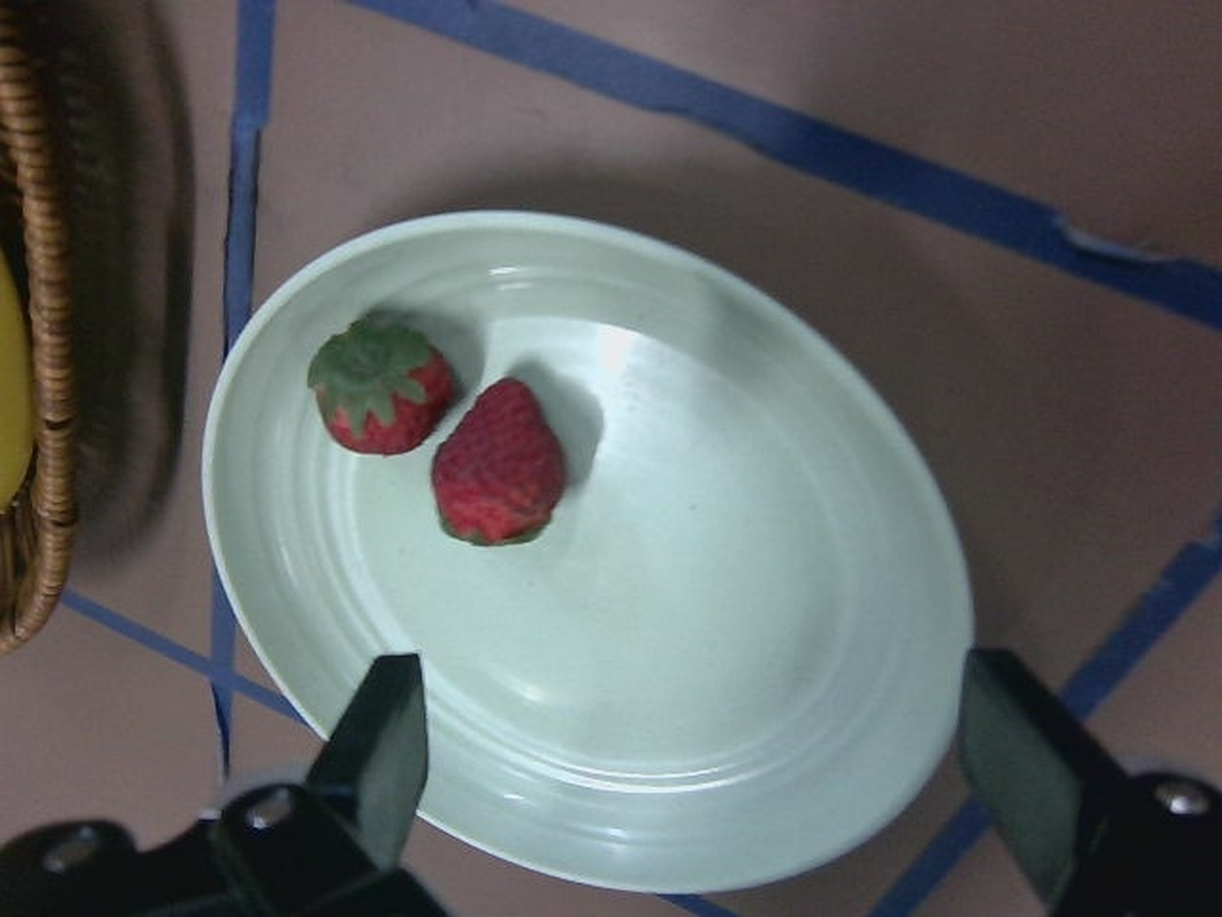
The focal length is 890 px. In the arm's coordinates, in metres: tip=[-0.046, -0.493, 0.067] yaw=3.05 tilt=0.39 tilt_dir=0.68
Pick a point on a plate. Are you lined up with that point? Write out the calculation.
Plate: pixel (694, 688)
Where the gripper would land: (751, 507)
Error right in the picture ~ -0.014 m
Error up in the picture ~ -0.062 m
Picture right, in the arm's axes = (cos(yaw), sin(yaw)) = (cos(3.05), sin(3.05)) = (-0.996, 0.091)
Picture up, in the arm's axes = (-sin(yaw), cos(yaw)) = (-0.091, -0.996)
Move = error right * picture right + error up * picture up = -0.014 * (-0.996, 0.091) + (-0.062) * (-0.091, -0.996) = (0.020, 0.060) m
Target = tip + move = (-0.046, -0.493) + (0.020, 0.060) = (-0.026, -0.433) m
Length of the move = sqrt(0.020**2 + 0.060**2) = 0.063 m
Lined up (within 0.02 m)? 0.063 >= 0.02, so no
